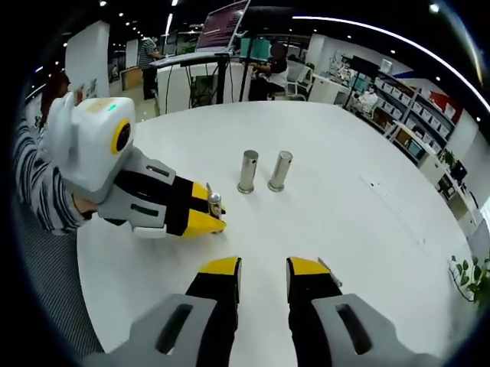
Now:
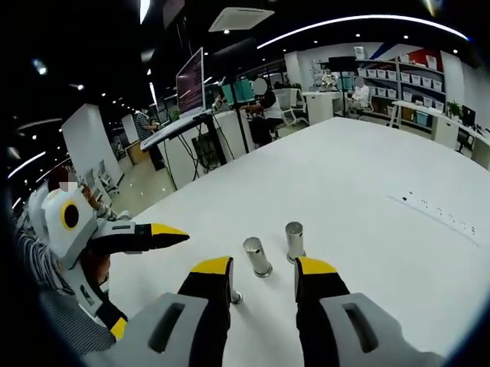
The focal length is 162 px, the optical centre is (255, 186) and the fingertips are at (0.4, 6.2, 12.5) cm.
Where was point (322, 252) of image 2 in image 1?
[298, 197]
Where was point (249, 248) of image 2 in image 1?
[247, 158]
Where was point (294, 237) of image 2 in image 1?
[284, 161]
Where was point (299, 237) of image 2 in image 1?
[288, 164]
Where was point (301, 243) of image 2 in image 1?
[285, 173]
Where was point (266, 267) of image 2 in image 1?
[249, 185]
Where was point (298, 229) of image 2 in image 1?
[289, 157]
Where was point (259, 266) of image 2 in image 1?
[244, 182]
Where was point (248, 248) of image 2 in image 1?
[246, 157]
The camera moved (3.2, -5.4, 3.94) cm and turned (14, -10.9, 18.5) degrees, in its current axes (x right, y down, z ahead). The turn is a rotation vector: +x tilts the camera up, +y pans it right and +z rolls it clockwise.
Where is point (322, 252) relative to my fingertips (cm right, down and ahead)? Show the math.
Match in image 1: (298, 197)
Lens distortion: too large to triangulate
Depth by eye ≈ 19.9 cm
Right of the camera ≈ 9.4 cm
Down from the camera ≈ 9.2 cm
From the fingertips = (right, down, depth) − fingertips = (9.4, 9.2, 19.9) − (0.4, 6.2, 12.5) = (9.0, 3.0, 7.4) cm
If I closed now, would that point be between the fingertips? no
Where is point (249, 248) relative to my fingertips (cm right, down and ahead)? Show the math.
Match in image 1: (247, 158)
Lens distortion: too large to triangulate
Depth by eye ≈ 15.9 cm
Right of the camera ≈ -0.6 cm
Down from the camera ≈ 6.4 cm
From the fingertips = (right, down, depth) − fingertips = (-0.6, 6.4, 15.9) − (0.4, 6.2, 12.5) = (-1.0, 0.2, 3.4) cm
If I closed now, would that point be between the fingertips? no
